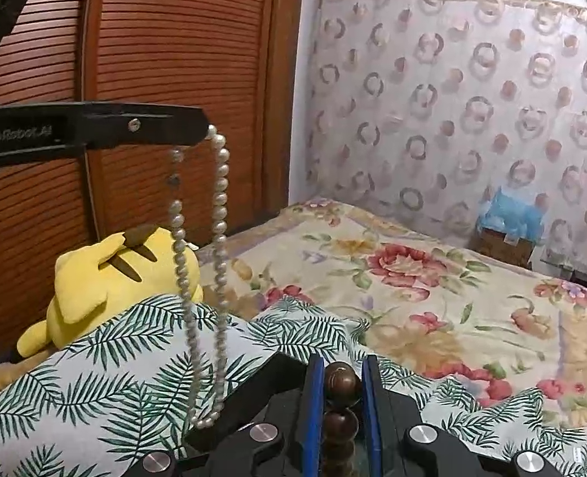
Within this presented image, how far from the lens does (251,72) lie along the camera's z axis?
1.21 metres

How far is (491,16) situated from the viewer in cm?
139.7

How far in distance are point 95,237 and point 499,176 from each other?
1.92 metres

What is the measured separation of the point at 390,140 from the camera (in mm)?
1994

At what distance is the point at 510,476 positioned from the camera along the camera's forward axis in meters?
0.05

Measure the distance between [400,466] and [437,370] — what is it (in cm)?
72.9

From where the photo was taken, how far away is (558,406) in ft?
1.76

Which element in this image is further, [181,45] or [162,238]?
[181,45]

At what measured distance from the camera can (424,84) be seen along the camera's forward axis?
1764mm

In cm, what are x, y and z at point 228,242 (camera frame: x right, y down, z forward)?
(-22.0, 1.0, 116.9)

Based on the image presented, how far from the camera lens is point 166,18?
32.90 inches

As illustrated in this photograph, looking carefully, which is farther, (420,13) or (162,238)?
(420,13)

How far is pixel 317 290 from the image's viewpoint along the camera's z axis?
99.3cm

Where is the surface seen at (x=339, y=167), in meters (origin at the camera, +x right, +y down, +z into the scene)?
(0.296, -0.470, 2.255)

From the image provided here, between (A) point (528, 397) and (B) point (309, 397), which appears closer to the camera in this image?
(B) point (309, 397)

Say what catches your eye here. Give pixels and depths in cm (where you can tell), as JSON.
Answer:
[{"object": "white pearl necklace", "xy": [217, 261]}, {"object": "black jewelry box", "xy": [254, 401], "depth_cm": 29.2}]

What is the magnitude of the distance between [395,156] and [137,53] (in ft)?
5.24

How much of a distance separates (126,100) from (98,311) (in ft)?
1.89
